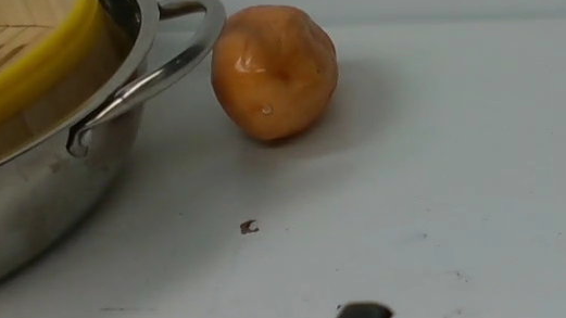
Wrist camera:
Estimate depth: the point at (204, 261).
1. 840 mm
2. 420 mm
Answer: 2
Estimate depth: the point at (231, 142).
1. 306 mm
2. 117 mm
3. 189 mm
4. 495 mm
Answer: 4
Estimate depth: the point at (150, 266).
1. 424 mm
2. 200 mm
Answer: 1
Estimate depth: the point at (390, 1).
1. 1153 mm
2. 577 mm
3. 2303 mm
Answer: 2
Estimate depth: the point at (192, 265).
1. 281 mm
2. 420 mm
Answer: 2
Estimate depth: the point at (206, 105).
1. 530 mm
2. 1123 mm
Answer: 1
